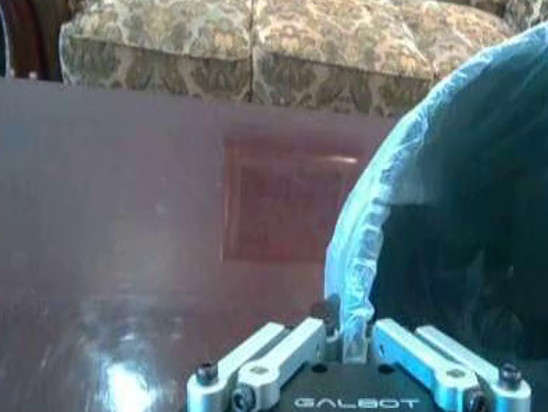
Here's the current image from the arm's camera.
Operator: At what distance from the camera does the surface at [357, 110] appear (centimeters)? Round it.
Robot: Depth: 136cm.
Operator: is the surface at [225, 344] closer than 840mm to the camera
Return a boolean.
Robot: true
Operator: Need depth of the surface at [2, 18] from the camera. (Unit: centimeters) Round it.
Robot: I'd estimate 134cm.
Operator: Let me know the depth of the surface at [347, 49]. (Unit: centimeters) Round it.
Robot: Approximately 131cm.
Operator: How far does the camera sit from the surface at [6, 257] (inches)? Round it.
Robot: 24in.
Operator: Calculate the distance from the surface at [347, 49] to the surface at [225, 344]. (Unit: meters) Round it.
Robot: Best guess: 0.94m.
